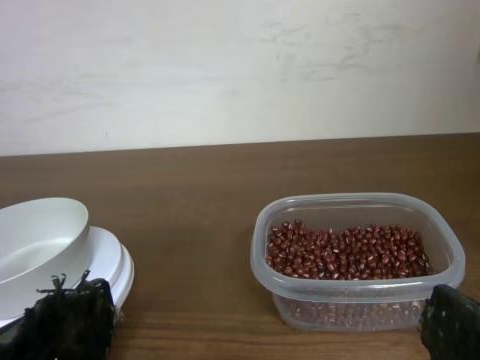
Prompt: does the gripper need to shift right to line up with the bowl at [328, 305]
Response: Yes.

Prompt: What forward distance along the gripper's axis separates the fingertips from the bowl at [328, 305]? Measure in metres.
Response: The approach-axis offset between the TCP and the bowl at [328, 305] is 0.108 metres.

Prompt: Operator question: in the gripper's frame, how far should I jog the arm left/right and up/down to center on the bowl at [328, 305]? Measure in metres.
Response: To center the bowl at [328, 305] on the tool axis, the gripper moves 0.040 metres right and 0.113 metres down.

